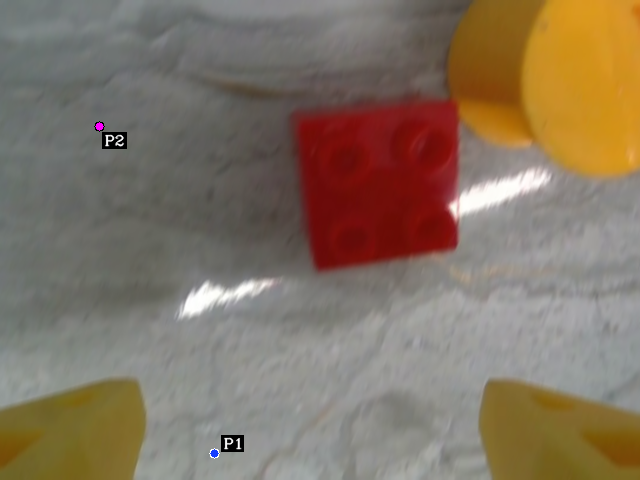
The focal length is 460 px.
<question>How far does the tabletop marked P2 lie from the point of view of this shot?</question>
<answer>roughly 9.8 centimetres</answer>
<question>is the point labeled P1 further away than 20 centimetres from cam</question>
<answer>no</answer>
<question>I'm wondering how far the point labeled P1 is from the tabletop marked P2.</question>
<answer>roughly 9.7 centimetres</answer>
